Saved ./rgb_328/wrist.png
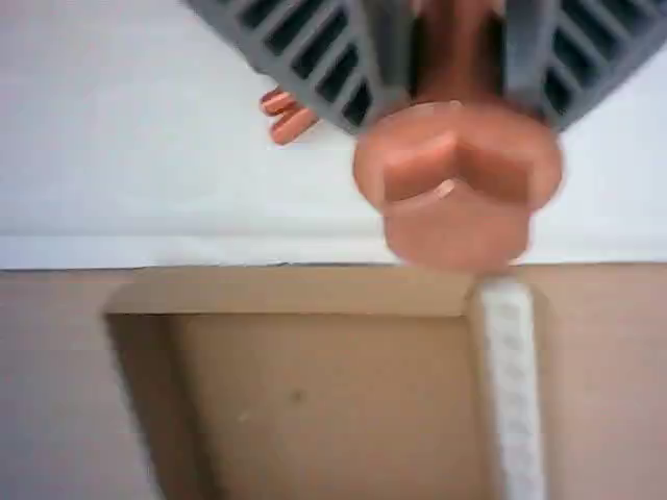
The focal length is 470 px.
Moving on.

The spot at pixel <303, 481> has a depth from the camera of 34 cm.
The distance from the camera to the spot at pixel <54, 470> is 31 cm.
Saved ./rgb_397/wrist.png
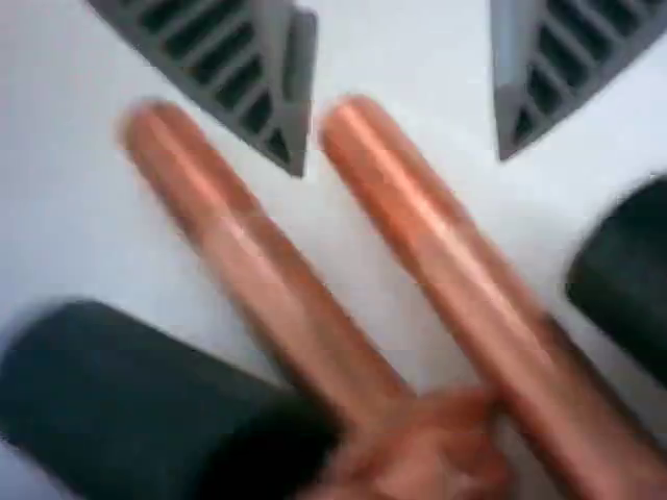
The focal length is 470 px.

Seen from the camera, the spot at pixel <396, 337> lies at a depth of 14 cm.
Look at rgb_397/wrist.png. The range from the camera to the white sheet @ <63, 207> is 13 cm.
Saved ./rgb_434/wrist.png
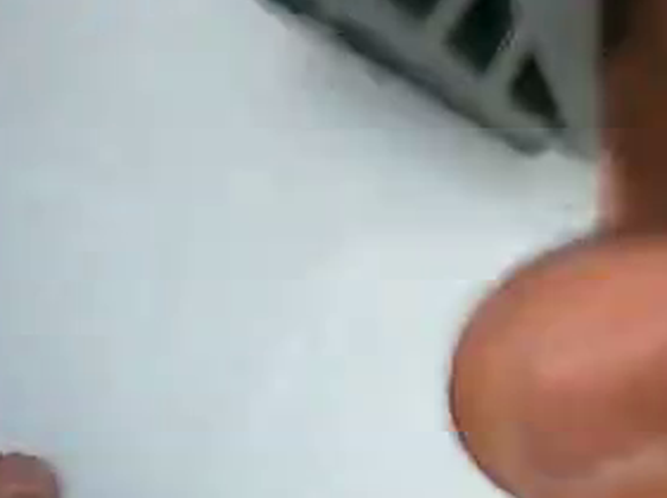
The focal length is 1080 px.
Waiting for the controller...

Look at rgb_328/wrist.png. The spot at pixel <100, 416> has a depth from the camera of 32 cm.
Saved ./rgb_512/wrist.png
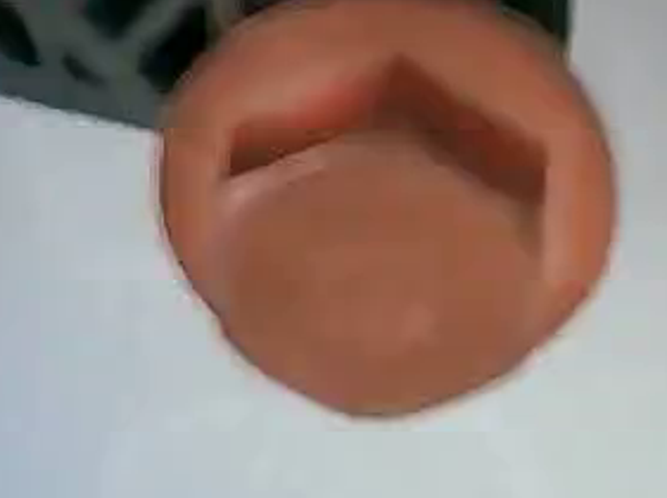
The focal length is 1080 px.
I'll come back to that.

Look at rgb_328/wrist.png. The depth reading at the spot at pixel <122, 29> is 30 cm.
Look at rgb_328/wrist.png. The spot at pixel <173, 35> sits 30 cm from the camera.
